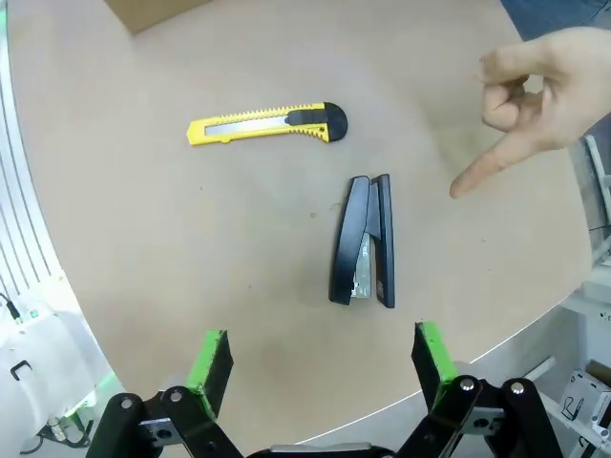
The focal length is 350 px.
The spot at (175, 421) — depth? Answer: It's 8 centimetres away.
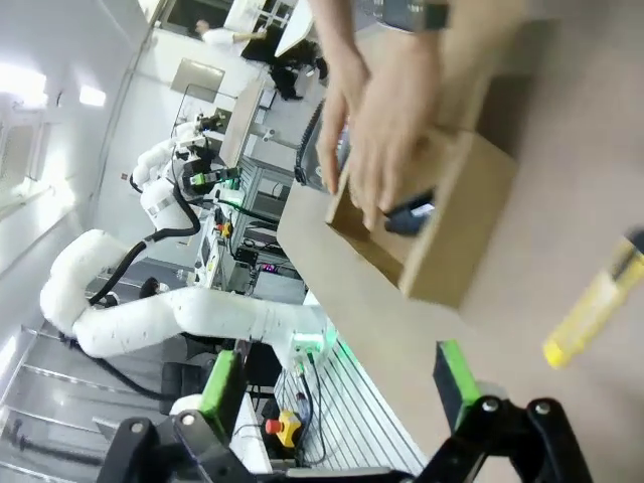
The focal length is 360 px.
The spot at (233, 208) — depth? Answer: It's 226 centimetres away.
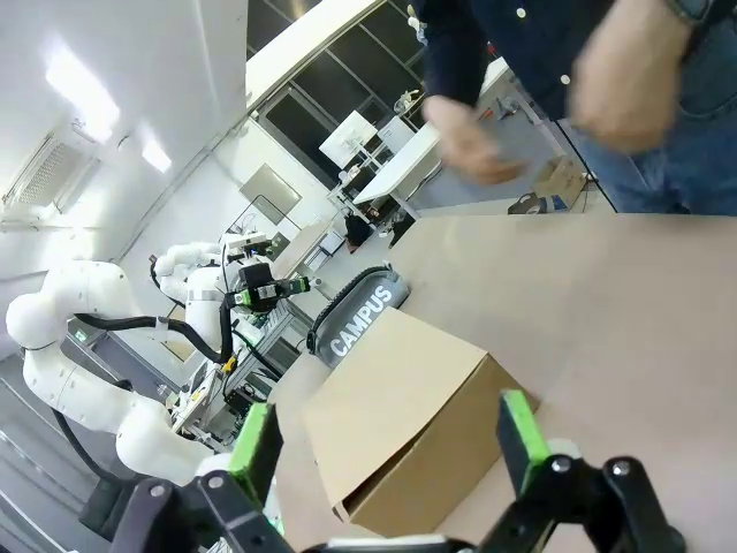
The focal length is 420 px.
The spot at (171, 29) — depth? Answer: It's 228 centimetres away.
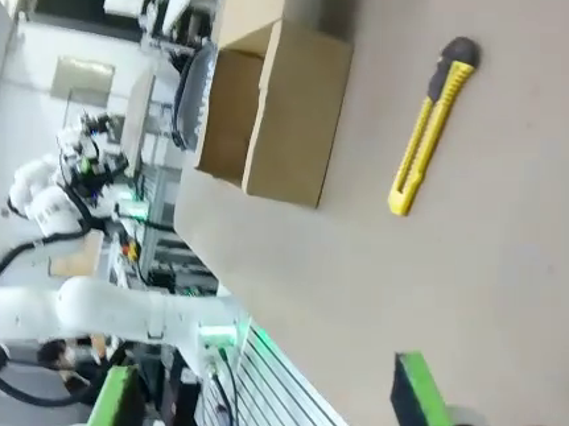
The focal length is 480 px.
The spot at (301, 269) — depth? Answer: It's 52 centimetres away.
